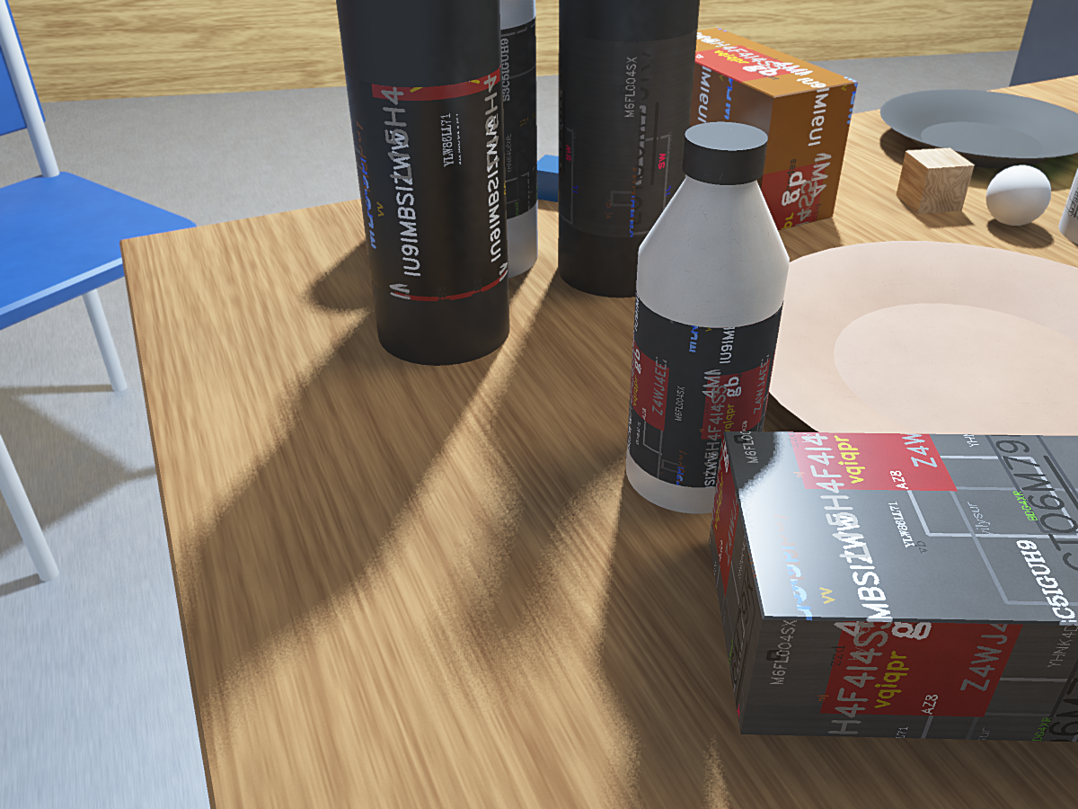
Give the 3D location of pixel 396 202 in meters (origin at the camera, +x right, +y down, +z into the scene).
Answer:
(-0.070, -0.099, 0.460)

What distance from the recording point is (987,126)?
0.801m

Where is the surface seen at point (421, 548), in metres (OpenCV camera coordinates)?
(-0.049, 0.061, 0.397)

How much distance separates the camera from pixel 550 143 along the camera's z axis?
307.6cm

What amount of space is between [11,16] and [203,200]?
1.194 m

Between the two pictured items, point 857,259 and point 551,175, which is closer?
point 857,259

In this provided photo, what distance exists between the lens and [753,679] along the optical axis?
0.997ft

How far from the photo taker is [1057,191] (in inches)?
27.43

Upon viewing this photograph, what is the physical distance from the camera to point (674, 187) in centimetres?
54.4

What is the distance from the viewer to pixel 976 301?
1.815 ft

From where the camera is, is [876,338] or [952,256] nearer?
[876,338]

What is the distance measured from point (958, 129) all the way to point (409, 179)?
1.820 ft

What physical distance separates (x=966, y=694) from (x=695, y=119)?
467mm

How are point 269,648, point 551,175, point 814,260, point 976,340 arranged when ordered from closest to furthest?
point 269,648 → point 976,340 → point 814,260 → point 551,175

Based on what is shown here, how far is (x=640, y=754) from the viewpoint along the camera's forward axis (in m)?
0.316

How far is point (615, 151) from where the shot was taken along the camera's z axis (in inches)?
20.43

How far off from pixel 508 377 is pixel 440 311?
0.050 m

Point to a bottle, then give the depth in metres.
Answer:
(704, 319), 0.357 metres

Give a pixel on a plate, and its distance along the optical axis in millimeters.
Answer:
(985, 126), 802 millimeters
